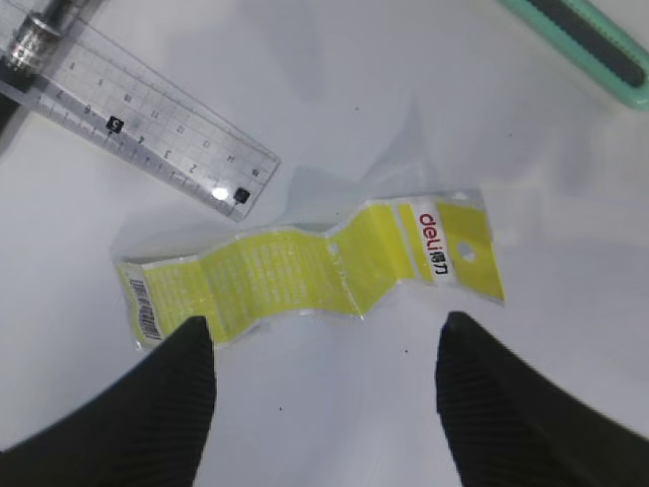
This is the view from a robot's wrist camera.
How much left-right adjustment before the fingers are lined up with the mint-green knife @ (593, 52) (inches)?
right: 3.6
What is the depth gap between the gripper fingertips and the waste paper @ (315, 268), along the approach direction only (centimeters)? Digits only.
6.1
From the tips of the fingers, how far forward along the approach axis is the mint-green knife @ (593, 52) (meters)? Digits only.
0.071
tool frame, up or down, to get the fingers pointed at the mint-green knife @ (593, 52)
up
